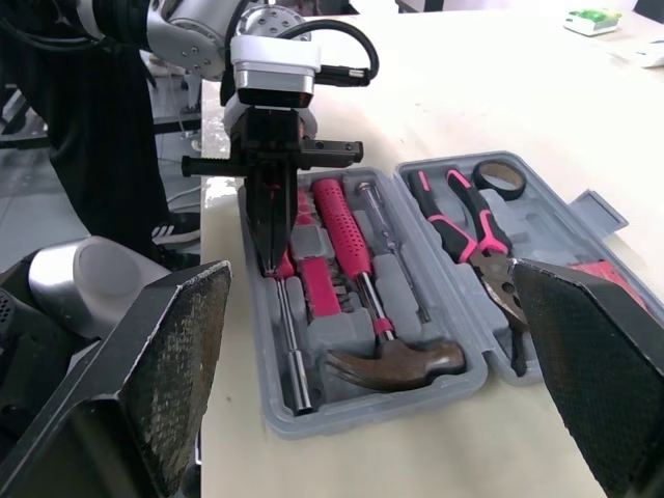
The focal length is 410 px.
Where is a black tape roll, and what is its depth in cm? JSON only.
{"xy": [510, 186], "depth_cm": 33.7}
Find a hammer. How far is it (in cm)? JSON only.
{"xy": [399, 367], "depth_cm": 22.4}
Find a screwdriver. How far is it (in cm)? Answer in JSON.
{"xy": [367, 191], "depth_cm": 33.6}
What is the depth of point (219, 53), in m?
0.307
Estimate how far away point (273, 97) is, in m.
0.233
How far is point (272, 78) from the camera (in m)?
0.220
